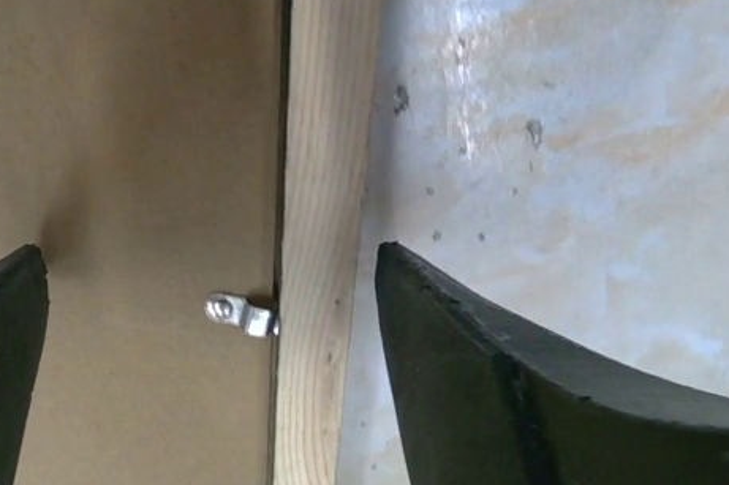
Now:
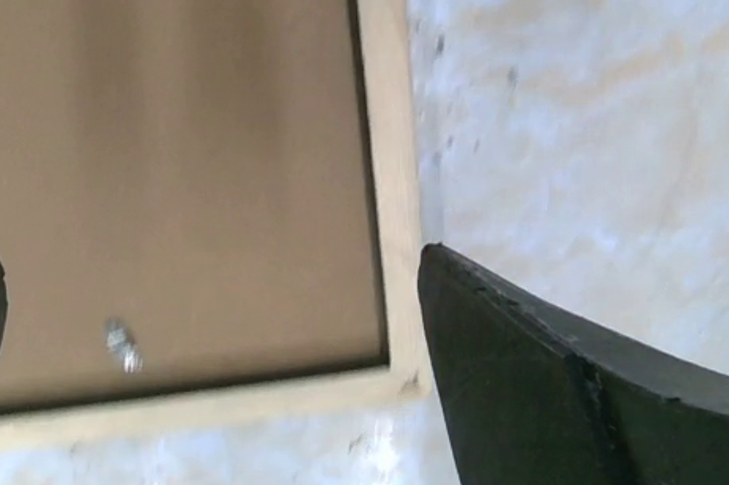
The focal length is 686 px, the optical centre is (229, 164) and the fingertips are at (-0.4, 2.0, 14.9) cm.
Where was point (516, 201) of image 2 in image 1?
[552, 307]
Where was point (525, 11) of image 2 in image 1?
[550, 27]
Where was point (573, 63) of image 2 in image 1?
[641, 99]
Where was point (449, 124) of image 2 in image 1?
[431, 211]
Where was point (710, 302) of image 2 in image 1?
out of view
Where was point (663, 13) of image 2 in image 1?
out of view
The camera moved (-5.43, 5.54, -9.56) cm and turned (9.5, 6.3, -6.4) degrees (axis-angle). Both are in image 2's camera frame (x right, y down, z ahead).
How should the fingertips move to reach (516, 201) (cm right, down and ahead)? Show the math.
Match in image 1: (552, 307)
Lens distortion: small
Without the rotation = (552, 307) rotated by (-9.5, -6.3, 6.4) degrees = (454, 454)
Shift in y = 454 − 201 = 253 px
Pixels from centre = 454 − 164 = 290 px
Depth = (focal length × move down − pixels from centre × move ahead) / shift = (686 × 5.54 − 290 × (-9.56)) / 253 = (3800.44 − (-2772.4)) / 253 = 6572.84 / 253 = 26.0 cm
Right of the camera = (x − centre x) × depth / focal length = (516 − 229) × 26.0 / 686 = 10.9 cm
Down from the camera = (y − centre y) × depth / focal length = (201 − 164) × 26.0 / 686 = 1.4 cm
From the fingertips = (right, down, depth) − fingertips = (10.9, 1.4, 26.0) − (-0.4, 2.0, 14.9) = (11.3, -0.6, 11.1) cm
Between the fingers? no
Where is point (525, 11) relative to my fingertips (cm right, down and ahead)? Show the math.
Match in image 1: (550, 27)
Lens distortion: small
Without the rotation = (550, 27) rotated by (-9.5, -6.3, 6.4) degrees = (465, 176)
Shift in y = 176 − 11 = 165 px
Pixels from centre = 176 − 164 = 12 px
Depth = (focal length × move down − pixels from centre × move ahead) / shift = (686 × 5.54 − 12 × (-9.56)) / 165 = (3800.44 − (-114.72)) / 165 = 3915.16 / 165 = 23.7 cm
Right of the camera = (x − centre x) × depth / focal length = (525 − 229) × 23.7 / 686 = 10.2 cm
Down from the camera = (y − centre y) × depth / focal length = (11 − 164) × 23.7 / 686 = -5.3 cm
From the fingertips = (right, down, depth) − fingertips = (10.2, -5.3, 23.7) − (-0.4, 2.0, 14.9) = (10.6, -7.3, 8.8) cm
Between the fingers? no
